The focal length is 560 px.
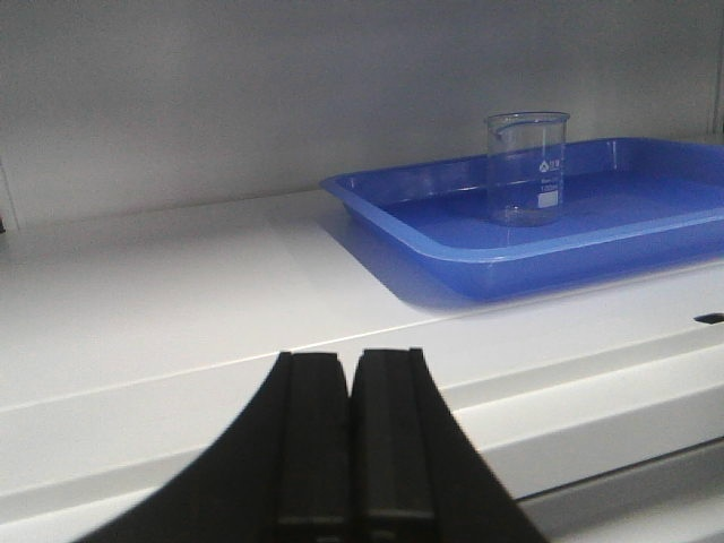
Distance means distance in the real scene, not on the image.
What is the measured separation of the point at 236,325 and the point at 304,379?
0.188 metres

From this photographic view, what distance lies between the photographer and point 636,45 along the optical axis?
676 millimetres

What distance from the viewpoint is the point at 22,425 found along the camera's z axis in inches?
8.33

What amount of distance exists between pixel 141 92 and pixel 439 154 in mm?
320

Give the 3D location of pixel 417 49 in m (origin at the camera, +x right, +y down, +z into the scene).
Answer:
(0.073, -0.210, 0.599)

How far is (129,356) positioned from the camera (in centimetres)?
25.8

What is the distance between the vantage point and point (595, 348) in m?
0.229

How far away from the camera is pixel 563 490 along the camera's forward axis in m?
0.204

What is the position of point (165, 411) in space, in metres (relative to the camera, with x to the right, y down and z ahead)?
(-0.070, 0.063, 0.213)

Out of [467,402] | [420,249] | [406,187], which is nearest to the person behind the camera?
[467,402]

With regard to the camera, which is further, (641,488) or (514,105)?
(514,105)

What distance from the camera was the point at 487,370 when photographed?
221 mm

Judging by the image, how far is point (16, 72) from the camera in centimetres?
50.0

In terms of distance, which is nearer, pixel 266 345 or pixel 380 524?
pixel 380 524

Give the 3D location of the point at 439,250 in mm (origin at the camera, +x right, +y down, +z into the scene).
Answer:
(44, 2, 274)

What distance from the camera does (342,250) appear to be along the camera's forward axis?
1.251ft

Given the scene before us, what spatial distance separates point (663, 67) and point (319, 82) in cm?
43.7

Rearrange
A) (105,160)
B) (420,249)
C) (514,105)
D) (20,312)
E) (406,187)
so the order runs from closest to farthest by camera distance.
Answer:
(420,249)
(20,312)
(406,187)
(105,160)
(514,105)

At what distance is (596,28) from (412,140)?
0.840ft

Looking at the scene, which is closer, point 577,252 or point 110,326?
point 577,252

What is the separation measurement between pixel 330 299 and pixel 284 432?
216mm

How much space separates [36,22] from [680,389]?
550mm

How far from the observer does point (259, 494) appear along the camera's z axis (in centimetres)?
6.9
